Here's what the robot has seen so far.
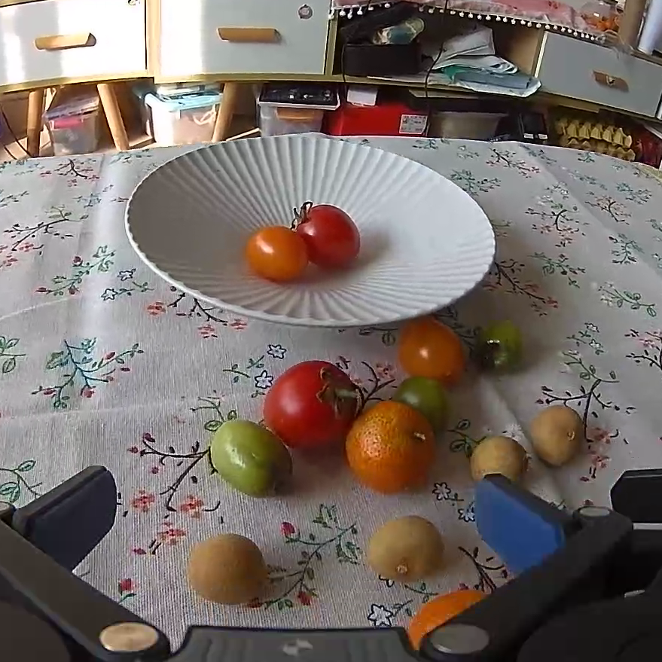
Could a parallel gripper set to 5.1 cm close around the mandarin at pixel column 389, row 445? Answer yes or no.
yes
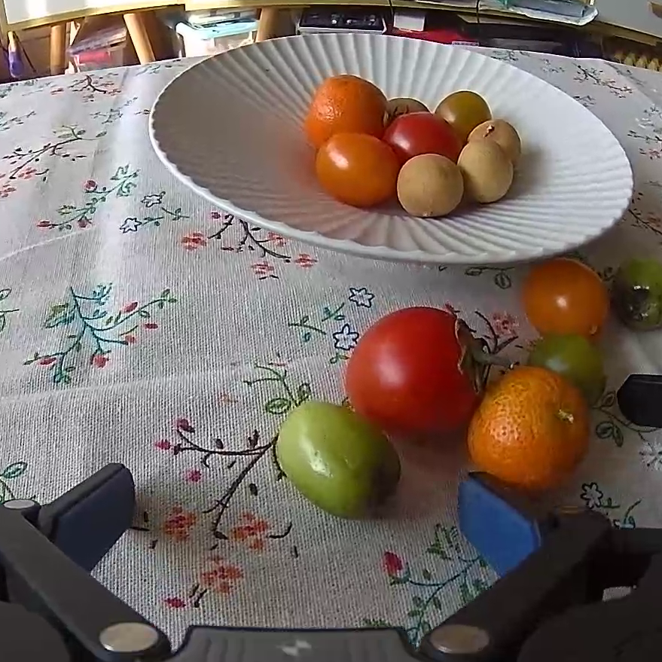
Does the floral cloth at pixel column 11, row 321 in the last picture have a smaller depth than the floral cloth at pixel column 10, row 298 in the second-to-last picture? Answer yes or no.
yes
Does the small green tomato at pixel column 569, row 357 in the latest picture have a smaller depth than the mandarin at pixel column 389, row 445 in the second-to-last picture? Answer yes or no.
yes
